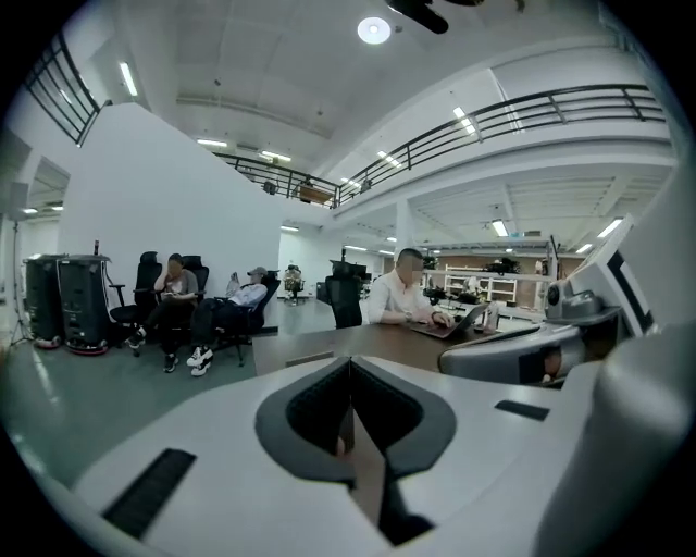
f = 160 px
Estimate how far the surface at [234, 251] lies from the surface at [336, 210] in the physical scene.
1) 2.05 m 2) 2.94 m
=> 2
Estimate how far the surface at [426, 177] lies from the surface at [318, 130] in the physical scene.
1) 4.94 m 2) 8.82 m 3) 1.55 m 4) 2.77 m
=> 1
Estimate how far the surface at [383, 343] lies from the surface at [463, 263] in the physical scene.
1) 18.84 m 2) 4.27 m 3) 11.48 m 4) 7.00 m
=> 4
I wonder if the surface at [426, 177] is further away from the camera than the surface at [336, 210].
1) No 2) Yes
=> 1
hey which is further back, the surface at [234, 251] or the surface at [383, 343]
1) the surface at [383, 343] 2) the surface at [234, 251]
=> 2
